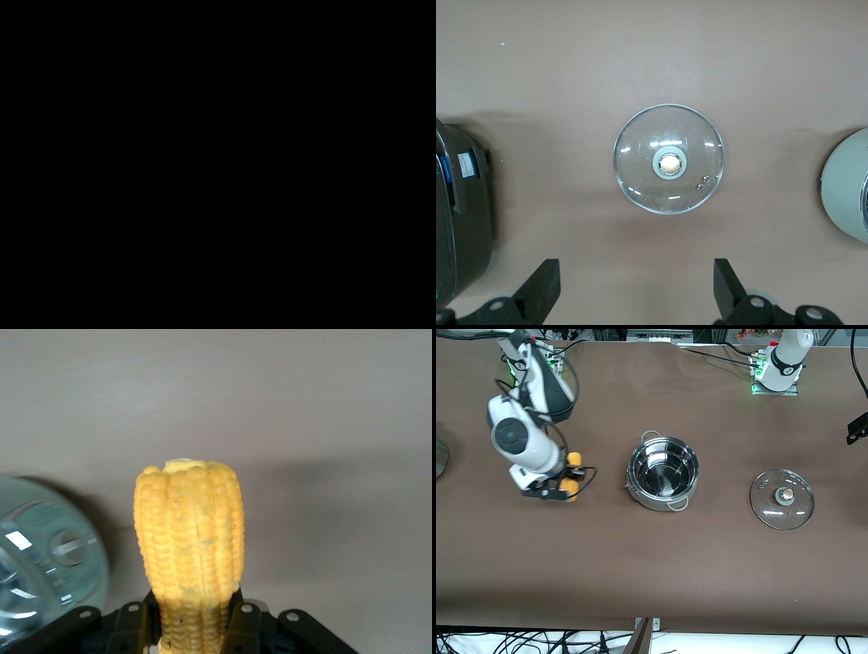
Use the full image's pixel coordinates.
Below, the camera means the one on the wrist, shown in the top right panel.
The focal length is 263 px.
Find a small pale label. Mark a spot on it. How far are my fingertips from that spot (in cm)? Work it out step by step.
Where the fingertips would meet: at (638, 264), depth ≈ 16.4 cm
Small pale label: at (467, 165), depth ≈ 47.6 cm
Ahead = object depth - fingertip depth = 47.6 - 16.4 = 31.2 cm
Right of the fingertips ≈ -33.2 cm
Down from the fingertips ≈ -6.2 cm
Distance = √(ahead² + right² + down²) = √(31.2² + (-33.2)² + (-6.2)²) = 46.0 cm
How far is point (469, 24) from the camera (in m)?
0.534
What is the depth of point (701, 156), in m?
0.564
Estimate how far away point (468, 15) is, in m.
0.532
